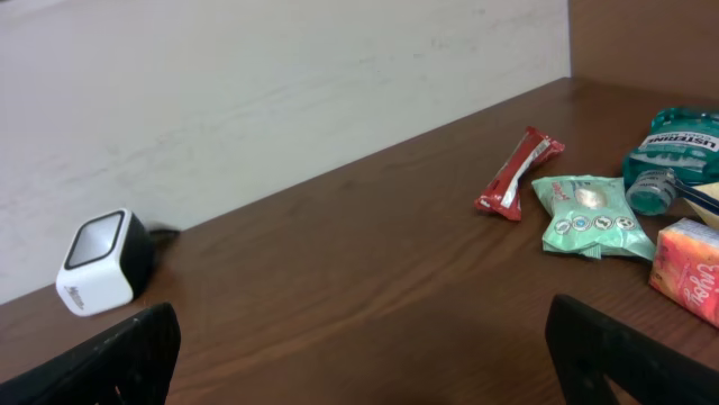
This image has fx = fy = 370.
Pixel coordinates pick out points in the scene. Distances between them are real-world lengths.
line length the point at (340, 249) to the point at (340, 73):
26.9 cm
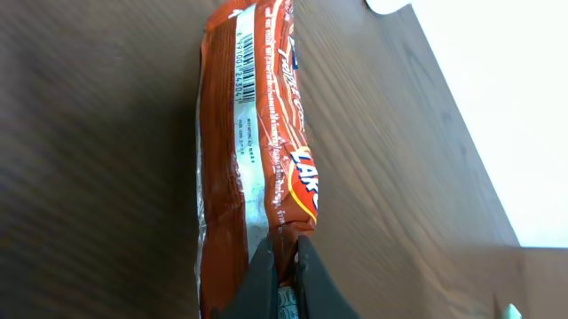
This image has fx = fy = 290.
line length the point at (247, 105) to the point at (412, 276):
24.9 cm
